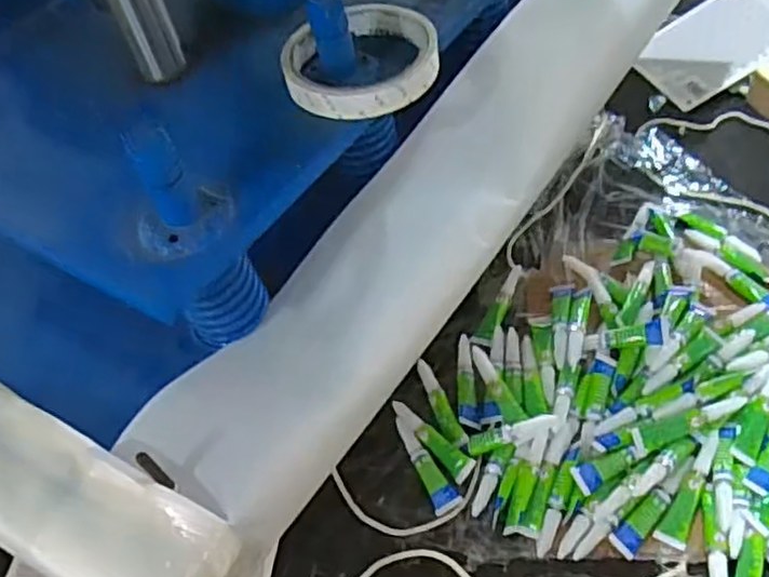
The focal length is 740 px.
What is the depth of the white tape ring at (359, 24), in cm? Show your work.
Edges: (280, 62), (439, 62)
Physical span ≈ 9.3 cm
Span in the image = 439 − 280 = 159 px
Depth = focal length × physical span ÷ span in the image = 740 × 9.3 ÷ 159 = 43.3 cm
